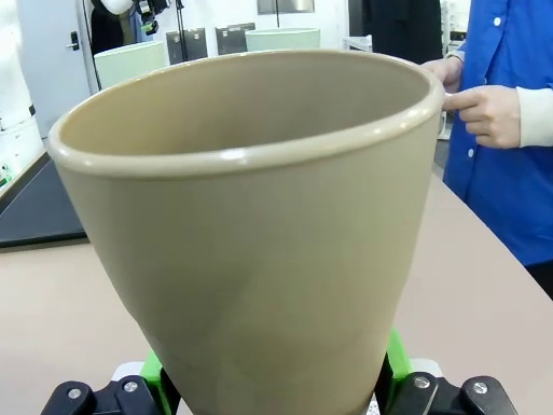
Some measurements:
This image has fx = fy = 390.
| point [487, 130] distance from lens | 40.8 cm |
| point [508, 209] distance from lens | 49.4 cm |
| point [244, 12] distance from lens | 401.5 cm |
